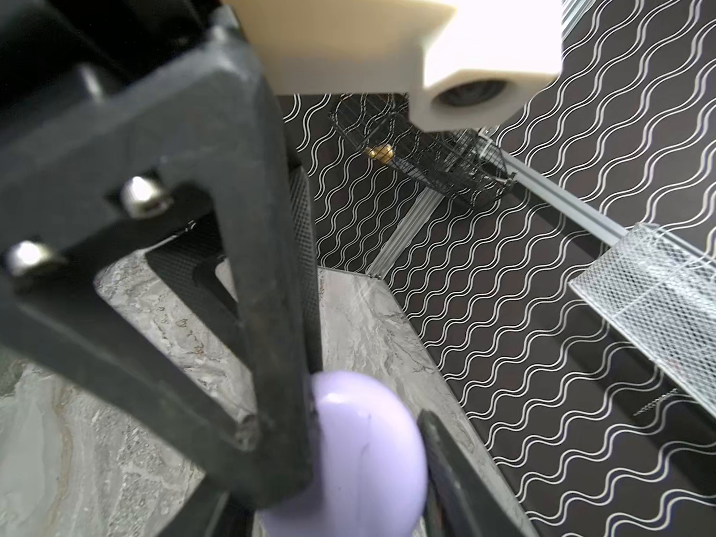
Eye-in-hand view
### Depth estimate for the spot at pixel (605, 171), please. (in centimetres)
55.3 cm

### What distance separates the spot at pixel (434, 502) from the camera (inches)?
3.4 in

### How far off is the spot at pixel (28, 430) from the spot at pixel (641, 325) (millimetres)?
644 mm

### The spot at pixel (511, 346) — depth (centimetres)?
62.0 cm

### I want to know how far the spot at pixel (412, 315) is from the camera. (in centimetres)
80.1 cm

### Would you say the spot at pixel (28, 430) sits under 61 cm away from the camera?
yep

